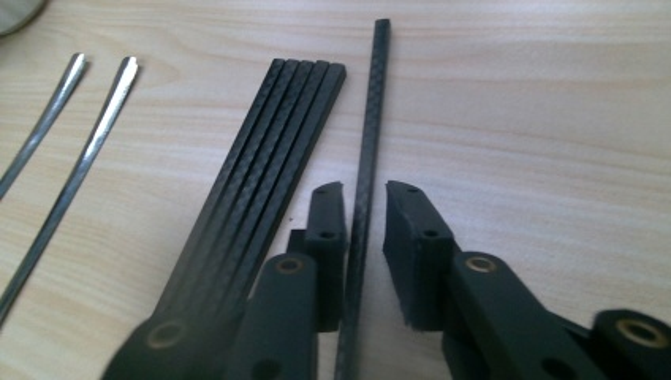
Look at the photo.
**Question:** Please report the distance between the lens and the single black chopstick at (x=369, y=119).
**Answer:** 0.125 metres

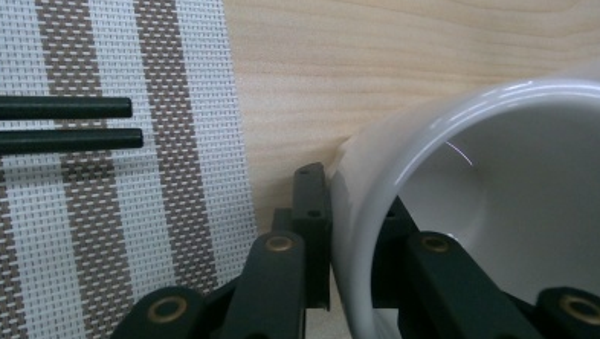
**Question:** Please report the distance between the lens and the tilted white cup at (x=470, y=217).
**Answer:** 0.142 metres

